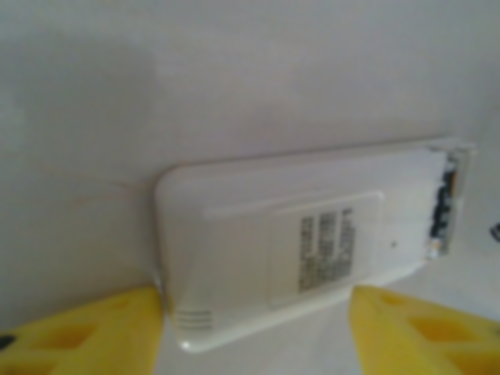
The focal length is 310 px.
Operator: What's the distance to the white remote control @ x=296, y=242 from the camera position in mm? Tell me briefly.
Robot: The depth is 86 mm.
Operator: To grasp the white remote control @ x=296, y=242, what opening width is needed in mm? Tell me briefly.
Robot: 50 mm or so.
